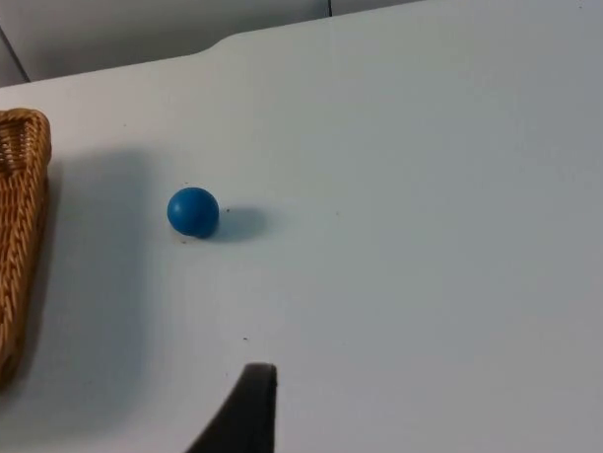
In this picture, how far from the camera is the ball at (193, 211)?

19.4 inches

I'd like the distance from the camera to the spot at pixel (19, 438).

16.4 inches

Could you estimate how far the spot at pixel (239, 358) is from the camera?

17.2 inches

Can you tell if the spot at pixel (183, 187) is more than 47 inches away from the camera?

no

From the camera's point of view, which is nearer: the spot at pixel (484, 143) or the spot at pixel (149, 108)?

the spot at pixel (484, 143)

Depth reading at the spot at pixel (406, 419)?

15.3 inches

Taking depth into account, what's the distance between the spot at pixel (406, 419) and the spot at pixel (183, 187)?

11.9 inches

